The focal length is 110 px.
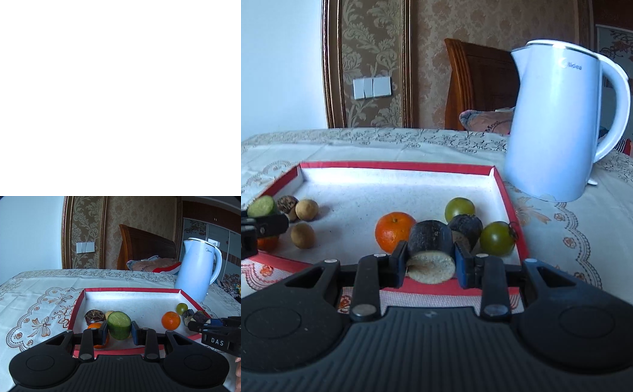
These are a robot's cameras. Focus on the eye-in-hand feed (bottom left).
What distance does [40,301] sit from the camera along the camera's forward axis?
289 millimetres

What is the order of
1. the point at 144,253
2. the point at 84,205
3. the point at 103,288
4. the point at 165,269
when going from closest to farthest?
1. the point at 103,288
2. the point at 84,205
3. the point at 165,269
4. the point at 144,253

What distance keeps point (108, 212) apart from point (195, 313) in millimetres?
1174

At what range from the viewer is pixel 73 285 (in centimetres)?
39.8

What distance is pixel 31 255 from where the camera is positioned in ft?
2.072

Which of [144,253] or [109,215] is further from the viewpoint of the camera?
[144,253]

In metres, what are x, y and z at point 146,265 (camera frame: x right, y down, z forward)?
(0.275, -0.311, 1.087)

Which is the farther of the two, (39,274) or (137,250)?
(137,250)

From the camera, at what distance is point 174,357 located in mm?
55

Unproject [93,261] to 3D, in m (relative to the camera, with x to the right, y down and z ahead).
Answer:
(-0.240, -0.327, 0.989)

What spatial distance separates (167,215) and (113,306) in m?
2.409

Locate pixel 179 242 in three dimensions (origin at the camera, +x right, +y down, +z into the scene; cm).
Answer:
(172.8, -153.5, 262.8)

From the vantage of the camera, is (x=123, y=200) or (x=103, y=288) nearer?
(x=103, y=288)

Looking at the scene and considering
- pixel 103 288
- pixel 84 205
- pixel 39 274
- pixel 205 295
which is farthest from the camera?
pixel 84 205

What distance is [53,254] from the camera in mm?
726

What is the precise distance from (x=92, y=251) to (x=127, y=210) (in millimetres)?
715

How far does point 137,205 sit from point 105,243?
2.467 ft

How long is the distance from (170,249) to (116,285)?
7.099 ft

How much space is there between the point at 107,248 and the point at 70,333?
3.780 ft

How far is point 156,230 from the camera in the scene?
1625 millimetres

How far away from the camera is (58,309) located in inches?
10.47

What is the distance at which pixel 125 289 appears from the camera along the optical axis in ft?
1.069

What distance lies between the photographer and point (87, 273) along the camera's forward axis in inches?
20.73
